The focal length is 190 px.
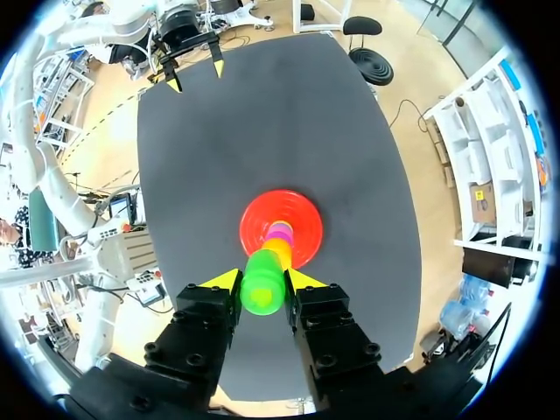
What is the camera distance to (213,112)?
0.41 meters

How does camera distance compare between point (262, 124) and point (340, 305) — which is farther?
point (262, 124)

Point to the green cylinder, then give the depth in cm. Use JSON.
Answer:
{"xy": [263, 293], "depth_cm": 11.9}

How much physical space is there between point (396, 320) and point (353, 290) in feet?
0.64

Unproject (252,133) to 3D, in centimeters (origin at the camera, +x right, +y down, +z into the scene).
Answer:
(-3.9, -16.3, 40.1)

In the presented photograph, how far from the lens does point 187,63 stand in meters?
1.33

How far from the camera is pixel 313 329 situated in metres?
0.08

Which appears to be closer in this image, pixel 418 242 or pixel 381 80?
pixel 418 242

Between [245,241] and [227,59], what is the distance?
521 mm

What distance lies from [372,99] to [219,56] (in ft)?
1.25

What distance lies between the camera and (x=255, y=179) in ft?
1.30

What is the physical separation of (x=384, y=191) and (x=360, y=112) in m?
0.20

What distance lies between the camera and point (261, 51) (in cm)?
40.7

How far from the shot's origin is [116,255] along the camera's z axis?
42.9 cm

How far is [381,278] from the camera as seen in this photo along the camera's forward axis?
35.4 centimetres

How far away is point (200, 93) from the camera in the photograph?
16.58 inches

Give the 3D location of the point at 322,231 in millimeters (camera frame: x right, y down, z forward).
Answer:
(111, 56, 375)

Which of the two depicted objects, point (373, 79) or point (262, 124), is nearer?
point (262, 124)
